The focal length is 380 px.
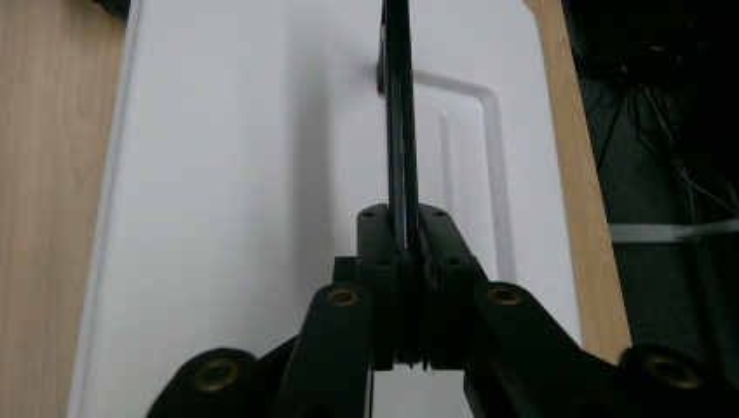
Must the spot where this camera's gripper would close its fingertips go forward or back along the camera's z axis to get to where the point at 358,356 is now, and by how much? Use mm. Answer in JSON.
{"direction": "back", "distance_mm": 55}

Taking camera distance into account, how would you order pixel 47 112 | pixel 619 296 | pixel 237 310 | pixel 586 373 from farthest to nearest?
pixel 619 296, pixel 47 112, pixel 237 310, pixel 586 373

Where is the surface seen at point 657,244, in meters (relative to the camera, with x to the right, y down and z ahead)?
(1.061, 0.132, 1.379)

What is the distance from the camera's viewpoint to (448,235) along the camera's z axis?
0.090 m

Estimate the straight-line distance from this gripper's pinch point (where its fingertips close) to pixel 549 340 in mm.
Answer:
58

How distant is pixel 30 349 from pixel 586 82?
1.654 meters

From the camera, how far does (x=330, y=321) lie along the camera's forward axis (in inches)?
2.56

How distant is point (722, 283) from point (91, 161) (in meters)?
2.018

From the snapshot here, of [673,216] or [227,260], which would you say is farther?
[673,216]

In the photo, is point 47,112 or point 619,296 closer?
point 47,112

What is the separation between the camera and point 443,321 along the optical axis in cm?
7.7

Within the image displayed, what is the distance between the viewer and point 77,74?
0.254 m

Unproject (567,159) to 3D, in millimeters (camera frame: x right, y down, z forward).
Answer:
(215, -53, 409)

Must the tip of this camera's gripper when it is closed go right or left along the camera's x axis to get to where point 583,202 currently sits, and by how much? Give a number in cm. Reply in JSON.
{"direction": "right", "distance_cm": 22.1}

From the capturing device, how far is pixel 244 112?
189 mm

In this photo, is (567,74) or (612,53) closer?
(567,74)

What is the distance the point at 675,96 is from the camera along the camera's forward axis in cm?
159.7

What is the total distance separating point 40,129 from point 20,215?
56mm

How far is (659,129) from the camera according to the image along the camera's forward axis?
151.4cm

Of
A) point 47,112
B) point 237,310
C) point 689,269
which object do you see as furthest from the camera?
point 689,269

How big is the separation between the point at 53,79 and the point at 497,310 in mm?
311

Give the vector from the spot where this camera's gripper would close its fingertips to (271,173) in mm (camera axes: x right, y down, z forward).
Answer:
(-57, -24, 74)

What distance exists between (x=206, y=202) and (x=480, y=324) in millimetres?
141

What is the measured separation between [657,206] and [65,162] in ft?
5.720

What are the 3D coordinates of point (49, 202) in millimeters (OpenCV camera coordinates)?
(-199, -4, 235)

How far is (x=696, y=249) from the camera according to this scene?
145.3cm

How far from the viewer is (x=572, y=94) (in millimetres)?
432
